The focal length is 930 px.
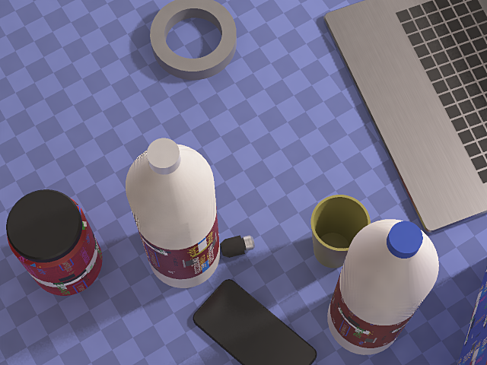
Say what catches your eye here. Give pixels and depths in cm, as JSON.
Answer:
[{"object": "cup", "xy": [336, 228], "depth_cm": 113.4}]

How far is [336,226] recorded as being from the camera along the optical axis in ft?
3.70

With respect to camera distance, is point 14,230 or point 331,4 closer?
point 14,230

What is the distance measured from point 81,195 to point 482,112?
0.52 meters

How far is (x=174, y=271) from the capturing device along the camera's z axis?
41.72 inches

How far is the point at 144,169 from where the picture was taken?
88.3 centimetres

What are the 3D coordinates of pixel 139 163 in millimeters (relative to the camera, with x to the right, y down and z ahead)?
(-101, -19, 904)

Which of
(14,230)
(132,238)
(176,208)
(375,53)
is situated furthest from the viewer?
(375,53)

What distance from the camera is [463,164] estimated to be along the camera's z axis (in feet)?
3.84

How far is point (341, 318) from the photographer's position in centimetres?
101.2

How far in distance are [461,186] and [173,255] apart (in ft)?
1.27

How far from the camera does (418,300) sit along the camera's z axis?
0.88 m

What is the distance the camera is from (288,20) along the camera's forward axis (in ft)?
4.14

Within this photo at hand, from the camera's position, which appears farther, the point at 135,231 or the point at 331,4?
the point at 331,4

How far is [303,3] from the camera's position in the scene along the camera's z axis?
127.0 cm

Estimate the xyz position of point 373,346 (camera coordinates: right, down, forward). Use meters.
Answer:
(0.146, 0.184, 1.048)

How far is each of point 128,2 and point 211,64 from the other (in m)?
0.16

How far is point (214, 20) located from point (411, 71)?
269mm
